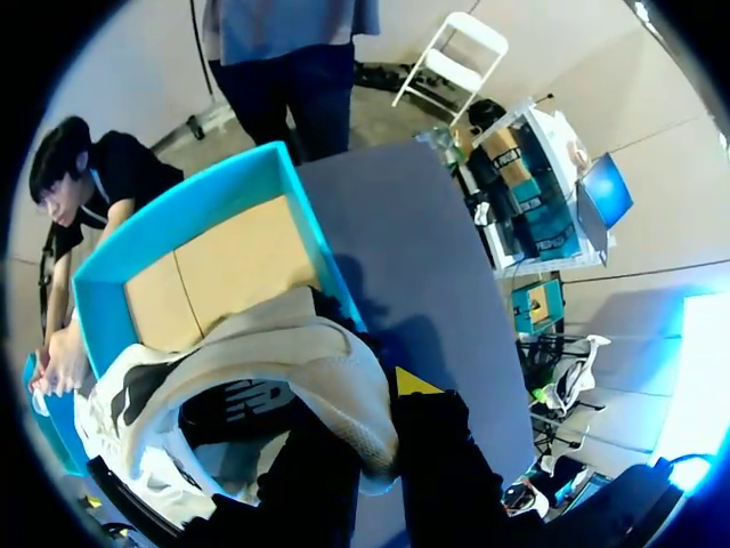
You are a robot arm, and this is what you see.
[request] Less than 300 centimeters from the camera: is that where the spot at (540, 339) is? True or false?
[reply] true
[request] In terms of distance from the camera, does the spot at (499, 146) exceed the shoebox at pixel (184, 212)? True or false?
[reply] true
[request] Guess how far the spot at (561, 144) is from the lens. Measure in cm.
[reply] The camera is 75.5 centimeters from the spot at (561, 144).
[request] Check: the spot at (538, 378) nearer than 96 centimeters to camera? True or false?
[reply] false
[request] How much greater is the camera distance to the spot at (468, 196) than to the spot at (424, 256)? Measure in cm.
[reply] About 84.6 centimeters.
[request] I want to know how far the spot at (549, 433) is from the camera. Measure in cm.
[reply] About 116.5 centimeters from the camera.
